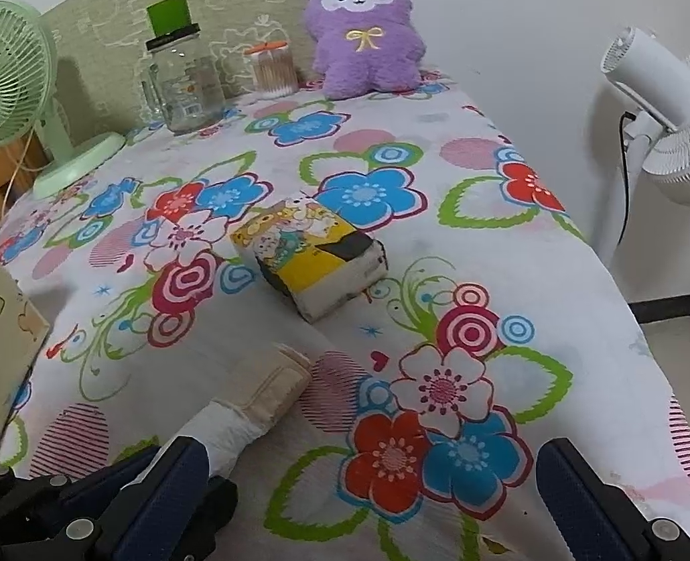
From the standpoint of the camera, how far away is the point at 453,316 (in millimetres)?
181

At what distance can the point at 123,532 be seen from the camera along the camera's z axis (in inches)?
2.49

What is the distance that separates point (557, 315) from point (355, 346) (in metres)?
0.094

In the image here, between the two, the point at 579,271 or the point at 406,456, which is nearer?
the point at 406,456

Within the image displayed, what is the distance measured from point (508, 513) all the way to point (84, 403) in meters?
0.205

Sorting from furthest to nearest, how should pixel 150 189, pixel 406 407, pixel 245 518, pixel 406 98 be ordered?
pixel 406 98 → pixel 150 189 → pixel 406 407 → pixel 245 518

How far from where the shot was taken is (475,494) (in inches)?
4.70

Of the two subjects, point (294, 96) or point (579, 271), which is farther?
point (294, 96)

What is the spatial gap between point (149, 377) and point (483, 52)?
2.083 ft

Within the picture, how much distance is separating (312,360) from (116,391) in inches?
4.14

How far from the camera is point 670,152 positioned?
43.8 cm

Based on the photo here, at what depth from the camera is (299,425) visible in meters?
0.153

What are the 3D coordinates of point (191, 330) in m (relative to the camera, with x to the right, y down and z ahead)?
(-0.081, 0.025, 0.206)

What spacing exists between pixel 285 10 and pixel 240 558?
647 mm

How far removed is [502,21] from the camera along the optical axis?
1.700ft

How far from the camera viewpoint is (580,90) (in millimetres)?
579

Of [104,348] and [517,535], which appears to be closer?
[517,535]

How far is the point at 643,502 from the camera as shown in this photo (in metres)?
0.100

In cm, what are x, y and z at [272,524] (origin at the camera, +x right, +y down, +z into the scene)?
(-2.6, 8.3, 12.4)

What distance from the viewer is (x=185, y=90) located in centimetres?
45.8

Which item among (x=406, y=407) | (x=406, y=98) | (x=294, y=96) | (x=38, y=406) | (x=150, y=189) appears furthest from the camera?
(x=294, y=96)

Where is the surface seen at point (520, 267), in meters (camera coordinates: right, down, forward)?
(0.090, -0.008, 0.198)

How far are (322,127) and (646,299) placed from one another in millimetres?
1020
